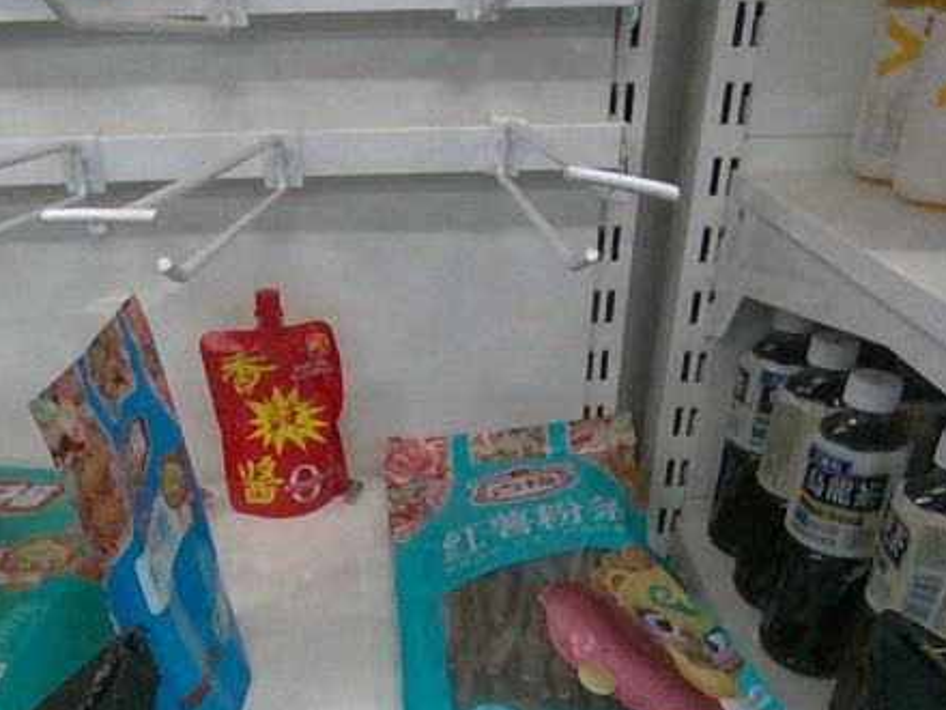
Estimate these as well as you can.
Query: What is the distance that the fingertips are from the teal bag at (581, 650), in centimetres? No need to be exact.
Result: 38
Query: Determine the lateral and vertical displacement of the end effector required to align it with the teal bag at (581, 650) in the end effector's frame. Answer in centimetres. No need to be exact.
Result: 8 to the right and 25 down
